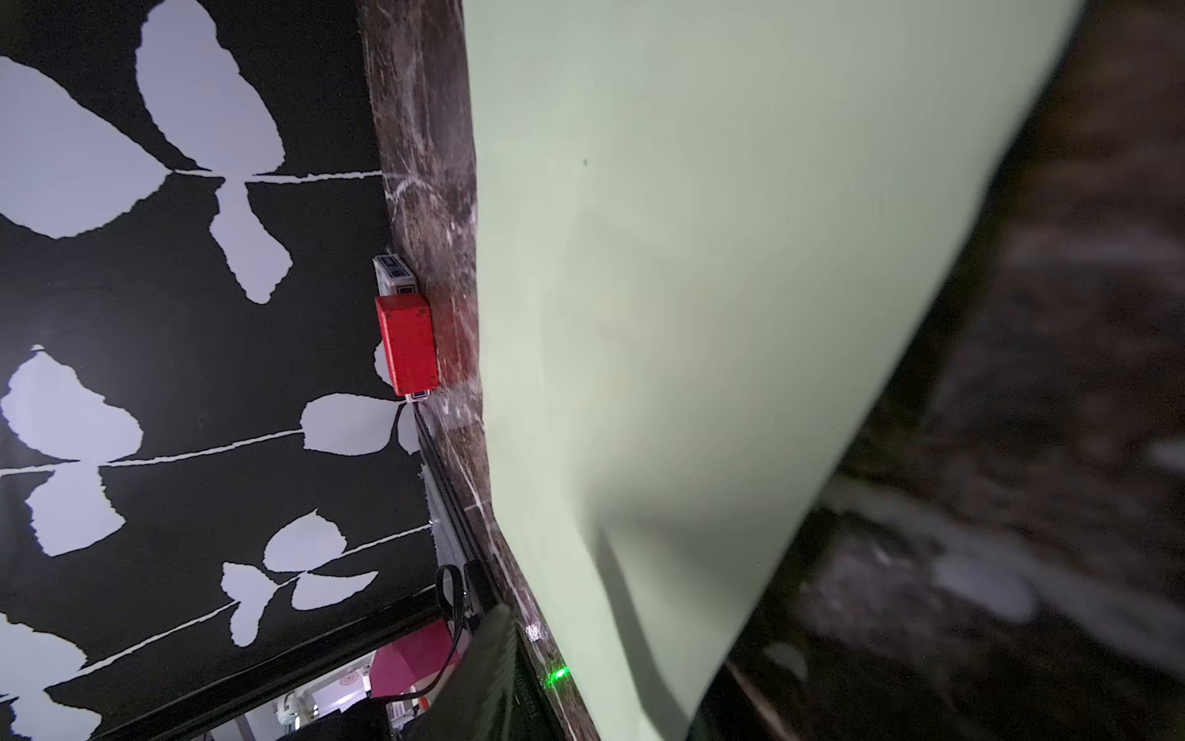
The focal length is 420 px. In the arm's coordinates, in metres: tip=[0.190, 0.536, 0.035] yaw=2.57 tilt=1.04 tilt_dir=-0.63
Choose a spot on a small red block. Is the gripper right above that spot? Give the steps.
Small red block: at (405, 315)
Where the gripper would land: (646, 586)
Gap right in the picture ≈ -0.222 m
Gap up in the picture ≈ 0.013 m
Picture right, in the arm's axes = (cos(yaw), sin(yaw)) = (cos(2.57), sin(2.57)) = (-0.841, 0.541)
Picture up, in the arm's axes = (-sin(yaw), cos(yaw)) = (-0.541, -0.841)
Move = gap right × picture right + gap up × picture up = -0.222 × (-0.841, 0.541) + 0.013 × (-0.541, -0.841) = (0.180, -0.131) m
New position = tip + move = (0.190, 0.536) + (0.180, -0.131) = (0.370, 0.405) m
Length of the move = √(0.180² + (-0.131)²) = 0.223 m
Lined up (within 0.02 m)? 0.223 ≥ 0.02, so no
